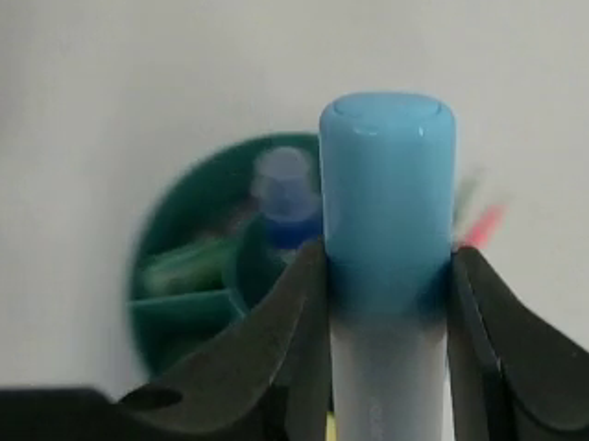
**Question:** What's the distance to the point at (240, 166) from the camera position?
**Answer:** 14.7 inches

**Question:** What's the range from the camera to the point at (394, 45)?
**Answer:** 19.2 inches

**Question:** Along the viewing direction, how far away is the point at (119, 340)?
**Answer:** 16.1 inches

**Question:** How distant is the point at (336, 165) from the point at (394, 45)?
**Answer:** 15.1 inches

